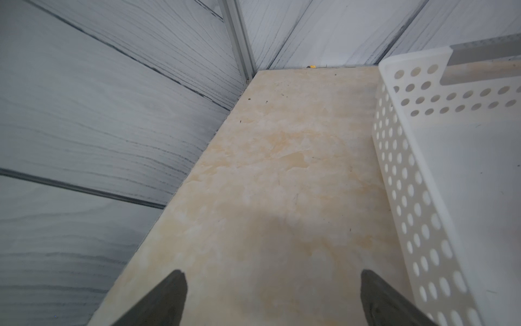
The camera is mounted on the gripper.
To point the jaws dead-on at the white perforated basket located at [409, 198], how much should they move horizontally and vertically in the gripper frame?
10.5 centimeters right; 1.2 centimeters up
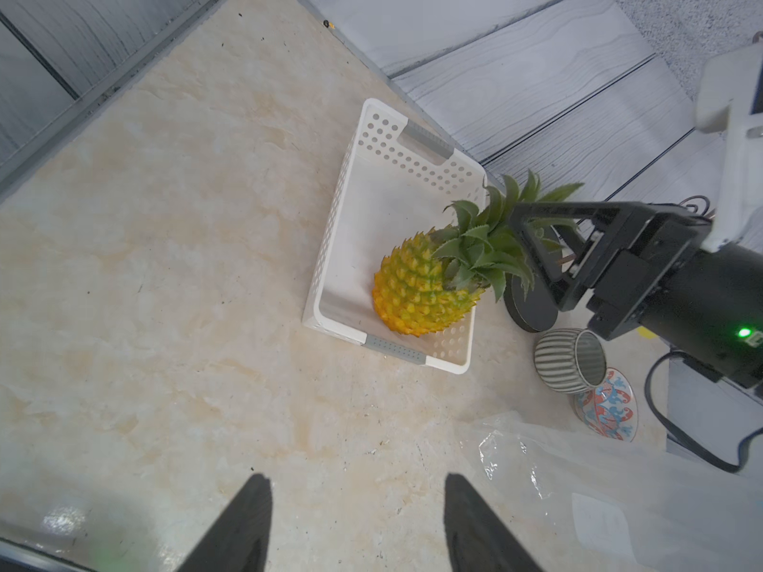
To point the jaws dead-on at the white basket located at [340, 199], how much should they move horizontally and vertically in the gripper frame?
0.7 centimeters left; 2.3 centimeters up
